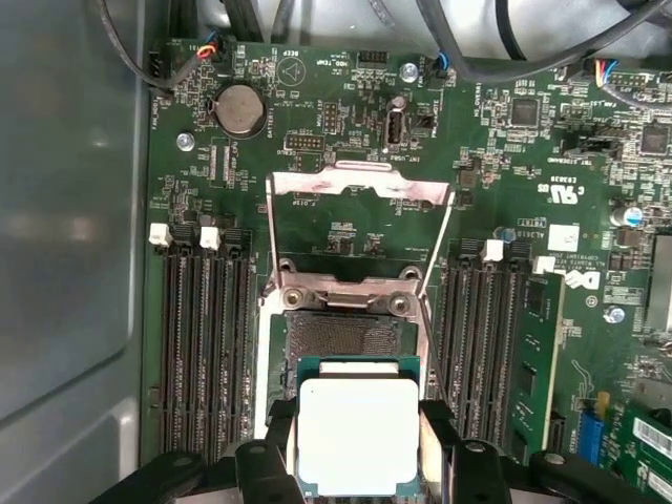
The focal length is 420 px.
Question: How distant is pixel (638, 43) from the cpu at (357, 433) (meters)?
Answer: Just about 0.215 meters.

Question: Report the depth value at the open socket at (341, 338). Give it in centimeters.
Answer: I'd estimate 18.4 centimeters.

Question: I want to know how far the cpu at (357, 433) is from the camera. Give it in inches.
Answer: Approximately 5.6 inches.

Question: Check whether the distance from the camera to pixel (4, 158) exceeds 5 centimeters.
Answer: yes

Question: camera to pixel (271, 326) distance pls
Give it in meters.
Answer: Roughly 0.188 meters from the viewpoint.

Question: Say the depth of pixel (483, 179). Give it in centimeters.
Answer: It's 18.5 centimeters away.

